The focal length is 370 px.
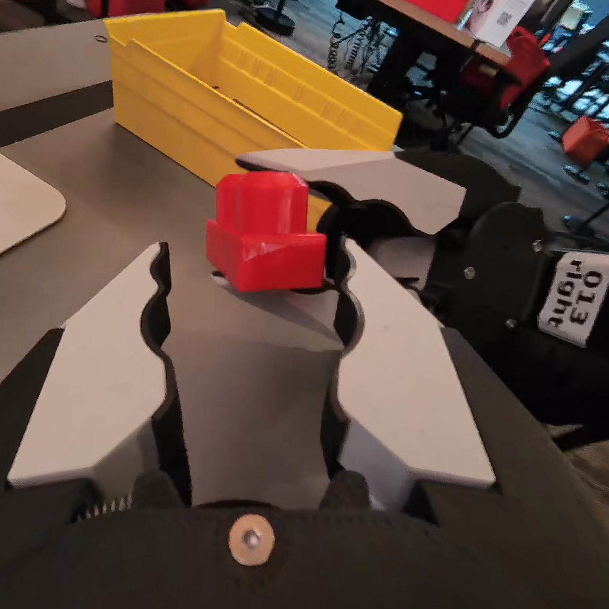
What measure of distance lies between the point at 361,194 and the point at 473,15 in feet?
6.093

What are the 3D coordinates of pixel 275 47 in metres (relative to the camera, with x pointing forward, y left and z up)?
(0.464, 0.041, 0.336)

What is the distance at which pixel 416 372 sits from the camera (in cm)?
8.4

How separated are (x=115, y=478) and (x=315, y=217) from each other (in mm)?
315

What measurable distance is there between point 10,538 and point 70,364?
34 millimetres

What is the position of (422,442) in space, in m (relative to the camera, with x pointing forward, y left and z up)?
(0.070, -0.020, -0.024)

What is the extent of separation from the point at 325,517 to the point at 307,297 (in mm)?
105

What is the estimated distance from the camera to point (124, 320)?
88 millimetres

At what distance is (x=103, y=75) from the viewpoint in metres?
0.442

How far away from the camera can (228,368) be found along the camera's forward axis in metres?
0.279

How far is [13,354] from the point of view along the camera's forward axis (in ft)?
0.709

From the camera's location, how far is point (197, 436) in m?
0.241

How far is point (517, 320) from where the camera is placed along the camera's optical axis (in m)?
0.204

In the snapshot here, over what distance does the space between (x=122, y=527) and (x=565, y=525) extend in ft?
0.207

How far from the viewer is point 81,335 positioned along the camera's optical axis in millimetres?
82

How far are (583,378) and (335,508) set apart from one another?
254 millimetres

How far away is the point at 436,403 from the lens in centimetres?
7.8

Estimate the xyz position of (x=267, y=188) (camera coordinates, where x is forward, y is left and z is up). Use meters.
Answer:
(0.120, 0.013, 0.039)
